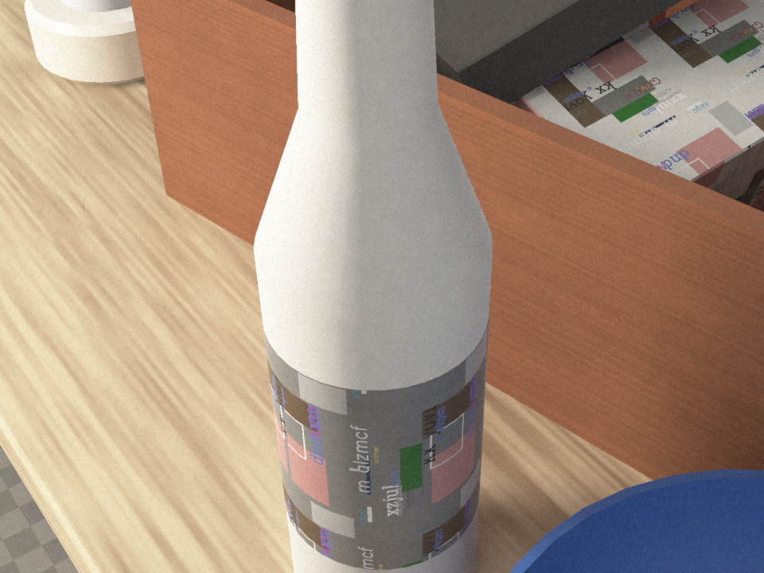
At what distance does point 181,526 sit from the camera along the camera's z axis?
0.391 metres

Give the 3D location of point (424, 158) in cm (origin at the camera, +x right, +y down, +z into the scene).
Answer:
(1.0, -2.9, 25.4)

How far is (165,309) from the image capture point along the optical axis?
0.474 m

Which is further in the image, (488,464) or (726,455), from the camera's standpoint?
(488,464)

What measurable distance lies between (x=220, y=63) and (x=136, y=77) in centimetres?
17.3

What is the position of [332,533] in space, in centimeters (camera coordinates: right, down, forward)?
(-1.4, 7.0, 32.3)

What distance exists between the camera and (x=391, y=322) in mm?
264

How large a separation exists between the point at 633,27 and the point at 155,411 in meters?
0.228

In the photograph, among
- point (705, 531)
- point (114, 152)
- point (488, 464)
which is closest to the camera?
point (705, 531)

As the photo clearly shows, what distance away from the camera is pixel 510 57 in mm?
408

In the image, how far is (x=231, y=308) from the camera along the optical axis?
47.4 cm

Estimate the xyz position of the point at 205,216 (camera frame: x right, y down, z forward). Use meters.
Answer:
(-0.080, -0.032, 0.519)

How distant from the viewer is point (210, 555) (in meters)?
0.381

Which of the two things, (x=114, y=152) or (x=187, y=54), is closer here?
(x=187, y=54)

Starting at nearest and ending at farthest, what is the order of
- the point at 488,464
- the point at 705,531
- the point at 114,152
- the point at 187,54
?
the point at 705,531 < the point at 488,464 < the point at 187,54 < the point at 114,152

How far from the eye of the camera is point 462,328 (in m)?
0.278

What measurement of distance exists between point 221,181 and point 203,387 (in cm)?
10.0

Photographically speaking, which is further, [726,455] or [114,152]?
[114,152]

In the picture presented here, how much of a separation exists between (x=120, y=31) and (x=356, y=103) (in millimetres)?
380

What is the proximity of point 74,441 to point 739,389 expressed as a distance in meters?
0.236

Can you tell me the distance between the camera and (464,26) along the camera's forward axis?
1.405 ft

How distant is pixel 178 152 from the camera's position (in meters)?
0.506

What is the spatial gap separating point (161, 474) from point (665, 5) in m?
0.250
